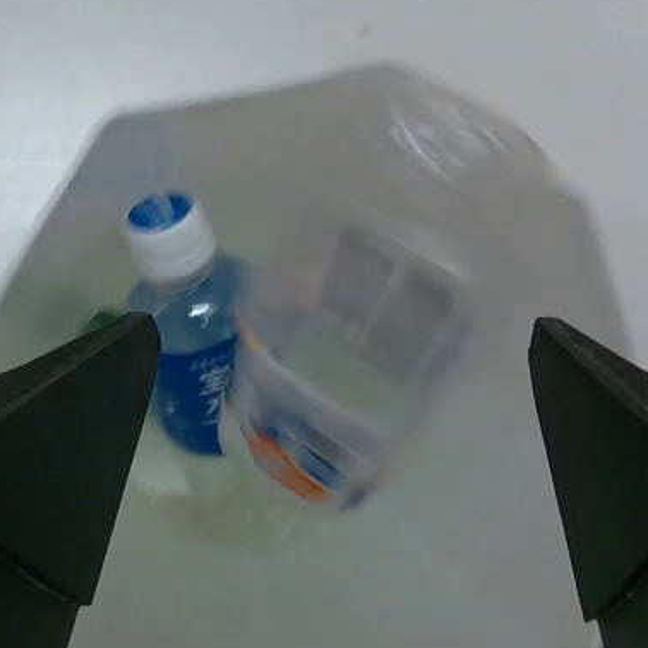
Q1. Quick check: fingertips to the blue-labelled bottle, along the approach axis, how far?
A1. 79 mm

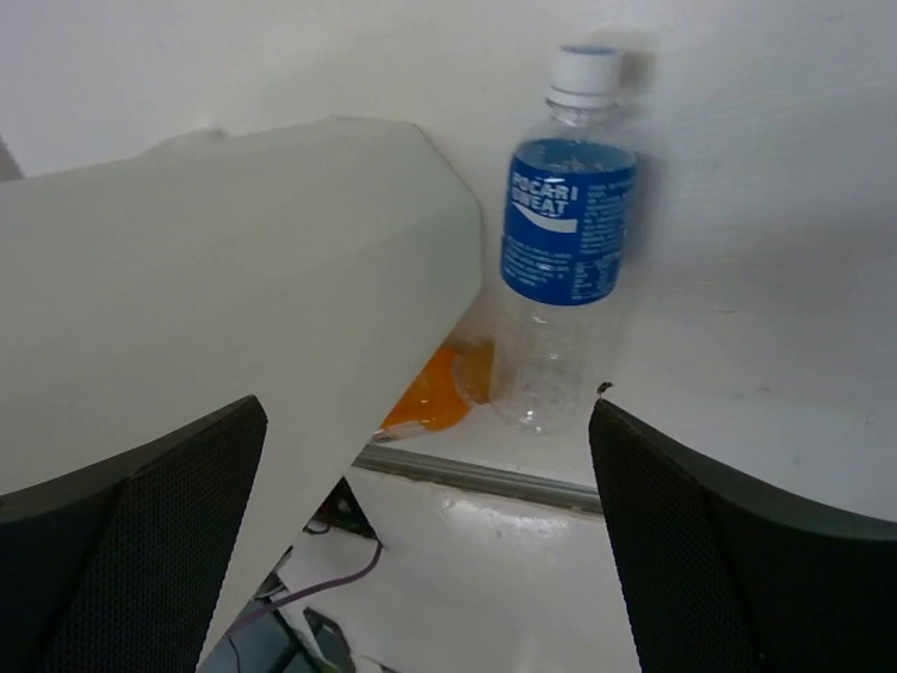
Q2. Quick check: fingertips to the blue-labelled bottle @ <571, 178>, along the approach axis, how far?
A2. 124 mm

